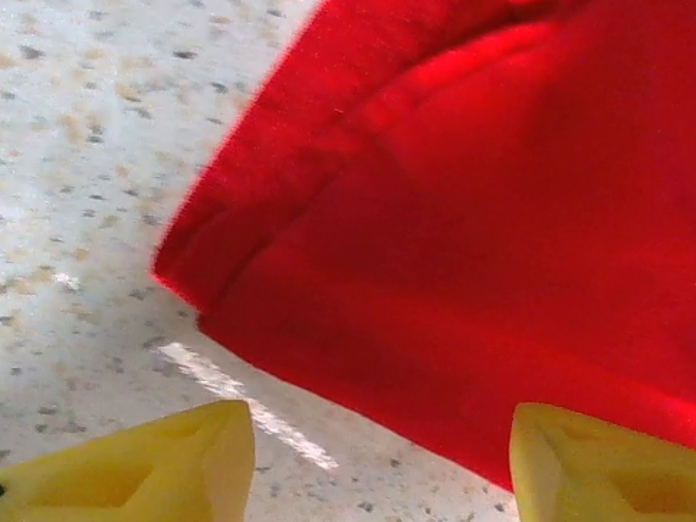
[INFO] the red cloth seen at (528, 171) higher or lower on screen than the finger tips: Higher.
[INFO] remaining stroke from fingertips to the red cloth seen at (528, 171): 4.4 cm.
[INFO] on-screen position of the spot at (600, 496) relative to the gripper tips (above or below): Below.
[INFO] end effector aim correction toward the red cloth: 3.1 cm to the right and 2.9 cm up.
